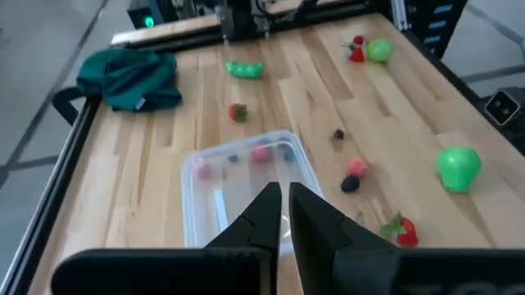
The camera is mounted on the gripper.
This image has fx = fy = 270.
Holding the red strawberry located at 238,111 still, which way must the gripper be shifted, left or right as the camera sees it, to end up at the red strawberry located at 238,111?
left
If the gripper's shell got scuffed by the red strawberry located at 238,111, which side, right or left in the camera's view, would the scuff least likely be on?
right
